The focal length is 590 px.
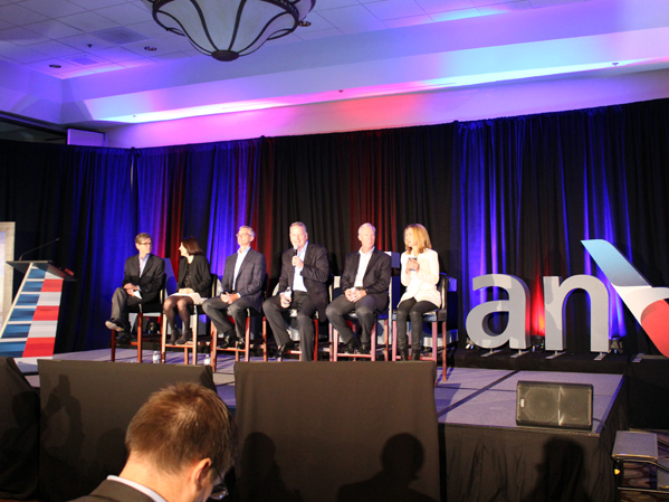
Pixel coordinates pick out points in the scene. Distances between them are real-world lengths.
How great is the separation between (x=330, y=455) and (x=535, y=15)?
15.0 feet

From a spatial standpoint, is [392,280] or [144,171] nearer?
[392,280]

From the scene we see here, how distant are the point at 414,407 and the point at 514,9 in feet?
14.3

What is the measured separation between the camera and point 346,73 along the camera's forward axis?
5992 mm

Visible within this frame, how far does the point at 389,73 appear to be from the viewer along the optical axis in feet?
19.1

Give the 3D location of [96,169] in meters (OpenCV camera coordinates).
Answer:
(-2.96, -1.02, 7.40)

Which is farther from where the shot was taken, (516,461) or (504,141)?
(504,141)

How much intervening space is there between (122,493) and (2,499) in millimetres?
2467

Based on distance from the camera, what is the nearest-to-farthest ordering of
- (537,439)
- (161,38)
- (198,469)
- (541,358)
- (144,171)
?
(198,469) < (537,439) < (541,358) < (161,38) < (144,171)

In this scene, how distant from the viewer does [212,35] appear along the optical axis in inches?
148

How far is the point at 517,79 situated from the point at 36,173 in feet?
18.3

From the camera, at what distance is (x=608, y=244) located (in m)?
5.31

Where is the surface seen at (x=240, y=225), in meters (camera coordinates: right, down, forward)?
(-1.09, -0.30, 6.90)

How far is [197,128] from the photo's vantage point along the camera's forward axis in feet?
24.3

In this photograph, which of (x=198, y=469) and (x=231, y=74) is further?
(x=231, y=74)

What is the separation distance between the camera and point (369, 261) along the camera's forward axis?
5.10 metres

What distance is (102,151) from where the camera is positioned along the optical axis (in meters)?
7.46

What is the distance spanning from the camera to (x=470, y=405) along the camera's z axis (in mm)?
3329

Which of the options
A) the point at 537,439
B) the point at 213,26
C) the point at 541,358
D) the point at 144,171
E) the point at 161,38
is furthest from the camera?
the point at 144,171

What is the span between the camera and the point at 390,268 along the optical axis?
4956 mm

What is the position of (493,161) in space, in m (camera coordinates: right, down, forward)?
(1.57, -0.89, 5.88)

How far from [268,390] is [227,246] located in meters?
4.65

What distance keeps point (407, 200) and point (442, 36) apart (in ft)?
5.34
